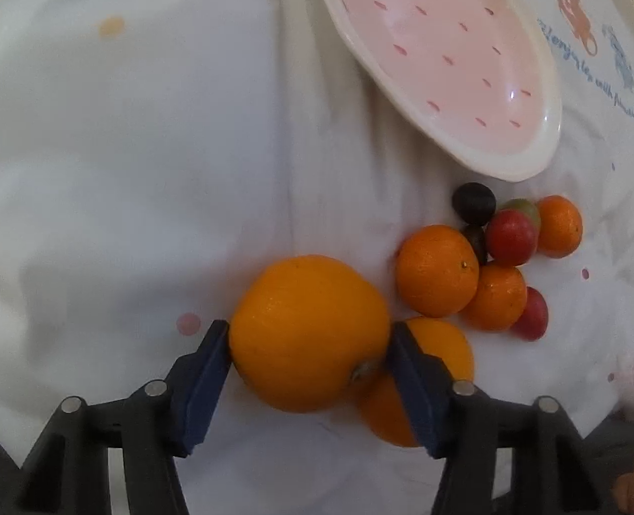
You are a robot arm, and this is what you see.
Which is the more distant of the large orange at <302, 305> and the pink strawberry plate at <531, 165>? pink strawberry plate
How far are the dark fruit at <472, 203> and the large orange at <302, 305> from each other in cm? 11.1
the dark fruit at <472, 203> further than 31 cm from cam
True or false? false
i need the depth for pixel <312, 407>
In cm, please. 9.6
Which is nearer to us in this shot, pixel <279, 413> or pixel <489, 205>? pixel <279, 413>
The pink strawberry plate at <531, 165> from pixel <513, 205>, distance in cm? 2.8
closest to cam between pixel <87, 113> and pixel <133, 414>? pixel <133, 414>
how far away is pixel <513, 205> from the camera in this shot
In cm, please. 15.4
